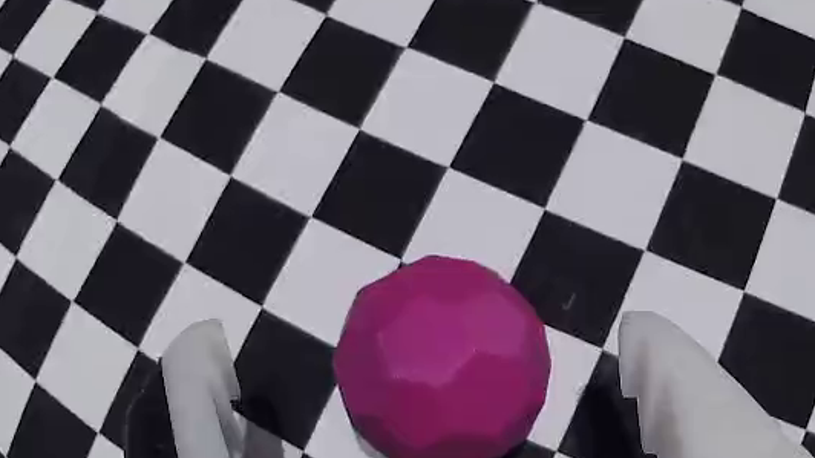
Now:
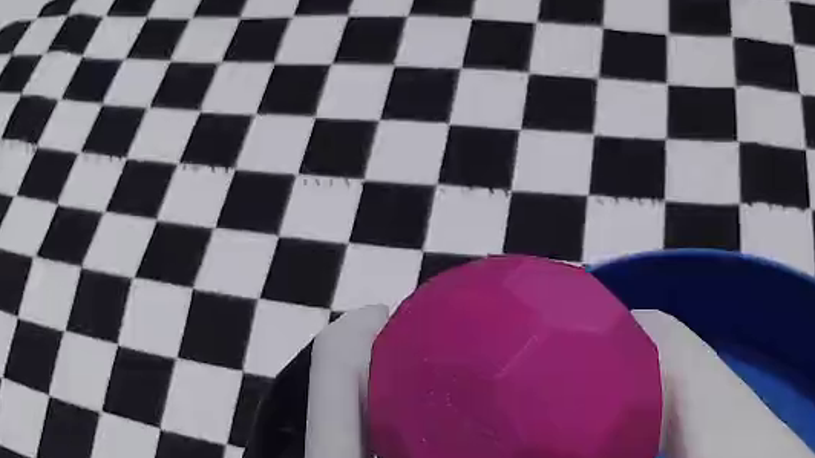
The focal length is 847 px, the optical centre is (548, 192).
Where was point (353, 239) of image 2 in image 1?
out of view
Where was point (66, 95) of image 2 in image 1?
out of view
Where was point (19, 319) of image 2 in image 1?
[325, 19]
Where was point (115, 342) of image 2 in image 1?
[489, 78]
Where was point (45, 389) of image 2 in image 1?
[352, 120]
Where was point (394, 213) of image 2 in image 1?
out of view
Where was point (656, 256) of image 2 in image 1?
out of view
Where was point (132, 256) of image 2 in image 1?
out of view
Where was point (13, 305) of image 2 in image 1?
out of view
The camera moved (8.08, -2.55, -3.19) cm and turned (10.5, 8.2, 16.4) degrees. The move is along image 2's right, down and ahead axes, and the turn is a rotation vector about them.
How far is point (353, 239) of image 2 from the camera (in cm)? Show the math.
Match in image 1: out of view, so can't triangulate
Depth ≈ 21.5 cm
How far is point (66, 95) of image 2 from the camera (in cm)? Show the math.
Match in image 1: out of view, so can't triangulate
Depth ≈ 24.4 cm
